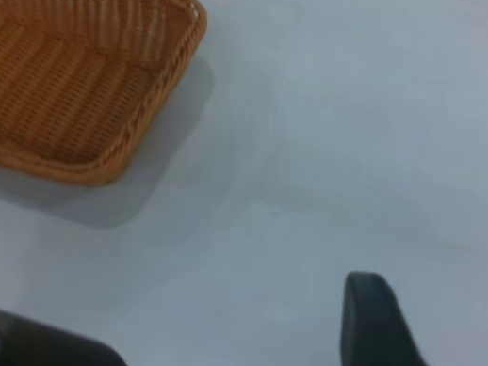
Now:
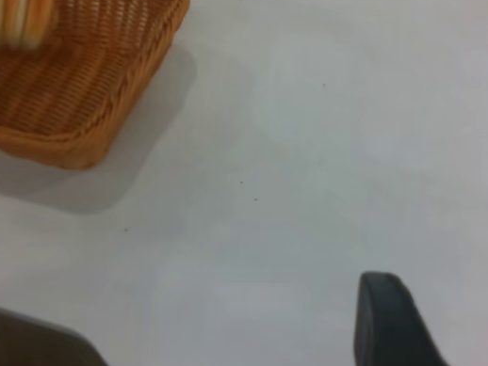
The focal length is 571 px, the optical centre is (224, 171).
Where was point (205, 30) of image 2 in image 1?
[225, 40]
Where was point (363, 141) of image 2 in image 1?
[375, 160]
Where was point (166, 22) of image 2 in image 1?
[182, 47]
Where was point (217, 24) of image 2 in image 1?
[236, 34]
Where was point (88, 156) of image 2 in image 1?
[107, 177]
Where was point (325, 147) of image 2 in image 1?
[337, 165]
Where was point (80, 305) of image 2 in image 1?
[99, 318]
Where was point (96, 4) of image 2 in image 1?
[117, 19]
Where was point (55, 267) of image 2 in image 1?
[76, 280]
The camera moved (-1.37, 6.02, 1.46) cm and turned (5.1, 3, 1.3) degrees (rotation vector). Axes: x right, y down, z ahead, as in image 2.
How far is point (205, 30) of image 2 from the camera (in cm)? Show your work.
In image 1: (225, 40)
Lens distortion: small
With the camera's turn undone = (225, 40) rotated by (-5.1, -3, -1.3) degrees = (193, 93)
Disparity in y = 93 - 30 = 63 px
Pixels from centre = 93 - 171 = -78 px
Depth = (focal length * move down - pixels from centre * move ahead) / disparity = (571 * 6.02 - (-78) * 1.46) / 63 = (3437.42 - (-113.88)) / 63 = 3551.3 / 63 = 56.4 cm
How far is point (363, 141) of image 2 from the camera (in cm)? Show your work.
In image 1: (375, 160)
Lens distortion: small
With the camera's turn undone = (375, 160) rotated by (-5.1, -3, -1.3) degrees = (344, 208)
Disparity in y = 208 - 141 = 67 px
Pixels from centre = 208 - 171 = 37 px
Depth = (focal length * move down - pixels from centre * move ahead) / disparity = (571 * 6.02 - 37 * 1.46) / 67 = (3437.42 - 54.02) / 67 = 3383.4 / 67 = 50.5 cm
